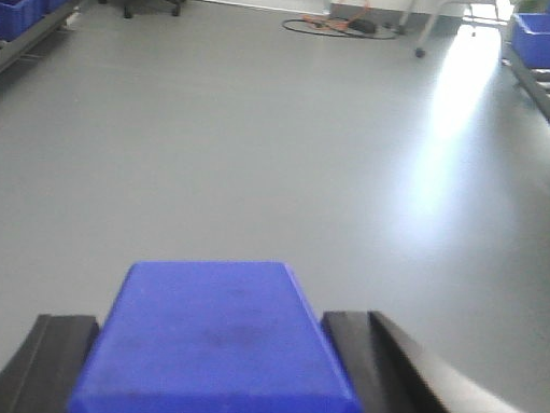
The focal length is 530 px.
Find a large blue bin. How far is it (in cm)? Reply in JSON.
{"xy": [213, 379], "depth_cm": 8.5}
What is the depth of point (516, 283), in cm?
161.6
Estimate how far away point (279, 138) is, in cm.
228.0
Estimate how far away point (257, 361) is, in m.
0.09
